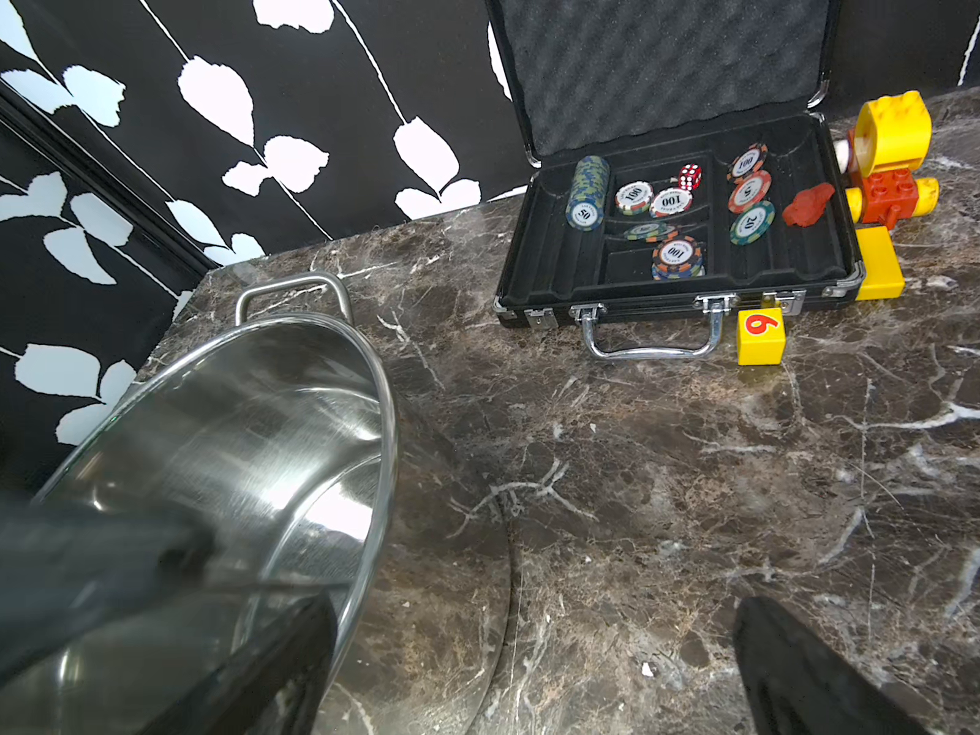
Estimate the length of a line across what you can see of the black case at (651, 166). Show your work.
Physical size ≈ 27.8 cm
Edge pixels: (538, 170), (835, 162)
Apparent size = √((835 - 538)² + (170 - 162)²) = 297 px
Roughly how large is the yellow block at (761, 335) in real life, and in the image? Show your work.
Physical size ≈ 3.7 cm
Edge pixels: (761, 309), (761, 364)
Apparent size = 364 - 309 = 55 px
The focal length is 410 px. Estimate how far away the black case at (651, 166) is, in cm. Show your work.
Depth = focal length · physical size / apparent size = 410 · 27.8 / 297 = 38.4 cm
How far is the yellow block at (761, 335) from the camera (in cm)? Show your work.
Depth = focal length · physical size / apparent size = 410 · 3.7 / 55 = 27.6 cm
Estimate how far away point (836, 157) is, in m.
0.339
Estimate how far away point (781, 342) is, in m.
0.281
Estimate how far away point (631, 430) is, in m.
0.316
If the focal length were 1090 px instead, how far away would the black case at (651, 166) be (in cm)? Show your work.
Depth = focal length · physical size / apparent size = 1090 · 27.8 / 297 = 102.0 cm
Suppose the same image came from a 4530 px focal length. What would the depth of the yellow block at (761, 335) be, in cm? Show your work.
Depth = focal length · physical size / apparent size = 4530 · 3.7 / 55 = 304.7 cm
